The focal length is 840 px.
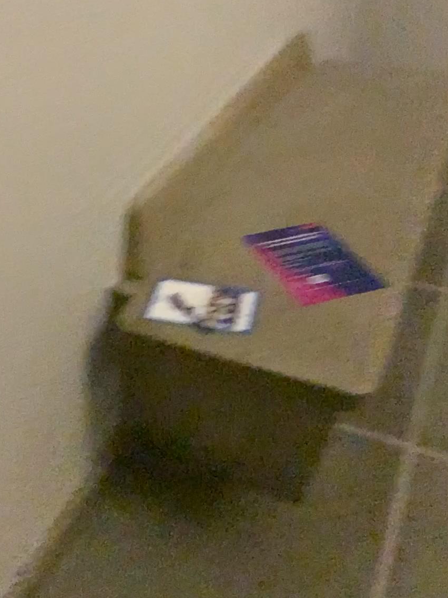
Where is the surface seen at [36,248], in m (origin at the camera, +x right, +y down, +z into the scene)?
(-0.30, -0.08, 1.33)

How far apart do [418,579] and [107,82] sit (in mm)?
1116

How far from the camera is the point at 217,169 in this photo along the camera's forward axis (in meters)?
2.01

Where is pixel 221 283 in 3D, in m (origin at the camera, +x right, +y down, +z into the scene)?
(0.00, -0.03, 1.68)

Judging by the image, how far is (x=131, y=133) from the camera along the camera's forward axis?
157cm

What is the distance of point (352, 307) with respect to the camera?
1.63 metres

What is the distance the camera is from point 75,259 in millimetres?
1486

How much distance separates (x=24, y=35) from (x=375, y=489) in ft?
4.04

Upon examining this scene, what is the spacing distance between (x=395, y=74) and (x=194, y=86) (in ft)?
3.66

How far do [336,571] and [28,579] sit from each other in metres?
0.59

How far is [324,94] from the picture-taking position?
2.58m

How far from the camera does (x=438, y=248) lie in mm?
2716

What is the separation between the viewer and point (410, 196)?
6.61 feet

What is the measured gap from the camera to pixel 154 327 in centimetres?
155

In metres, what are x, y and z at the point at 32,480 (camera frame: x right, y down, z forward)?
(-0.35, 0.33, 1.54)

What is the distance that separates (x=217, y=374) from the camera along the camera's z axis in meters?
1.66

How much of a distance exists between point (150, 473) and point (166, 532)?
0.16 meters

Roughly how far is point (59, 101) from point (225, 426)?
32.1 inches
